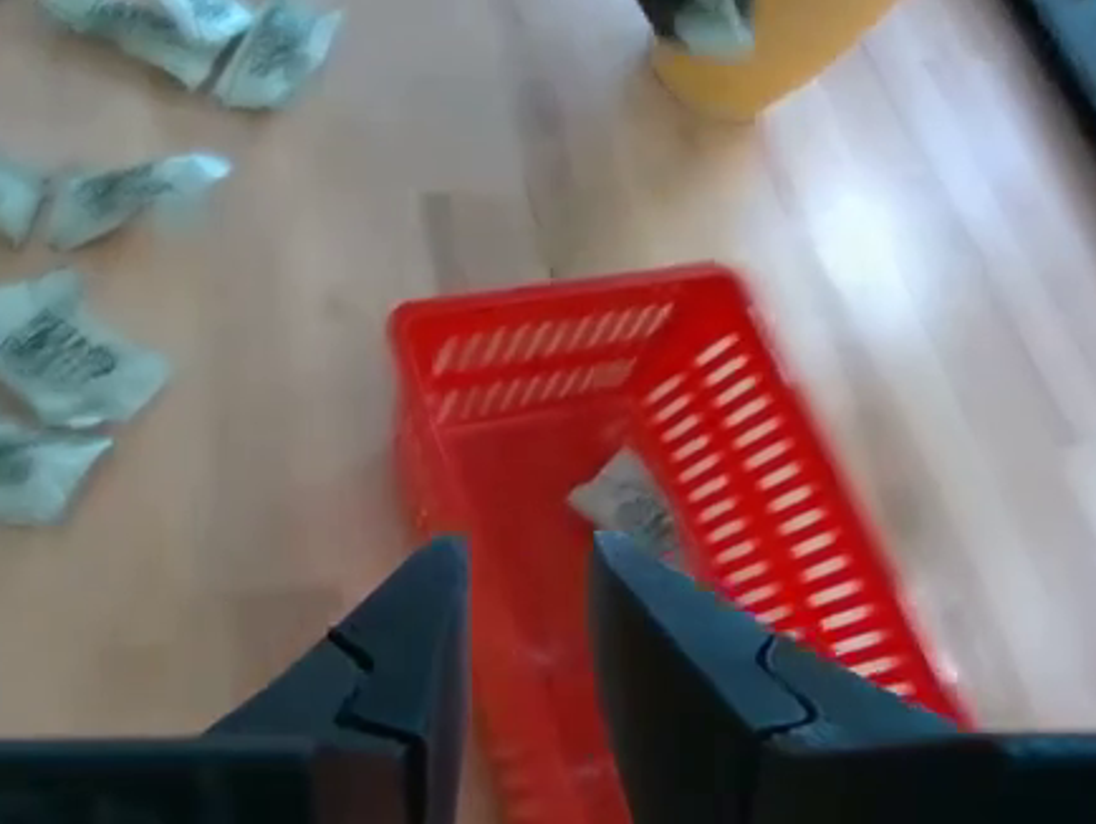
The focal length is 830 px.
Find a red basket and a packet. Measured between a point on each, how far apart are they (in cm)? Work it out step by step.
Red basket: at (559, 372), depth ~ 24.4 cm
Packet: at (165, 185), depth ~ 22.7 cm
Gap in the image plane ~ 12.2 cm
Depth gap = 24.4 - 22.7 = 1.7 cm
Total distance = sqrt(gap in the image plane**2 + depth gap**2) = sqrt(12.2**2 + 1.7**2) = 12.3 cm
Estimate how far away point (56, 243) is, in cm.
23.4
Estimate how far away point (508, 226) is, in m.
0.296
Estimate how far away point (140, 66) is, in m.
0.272
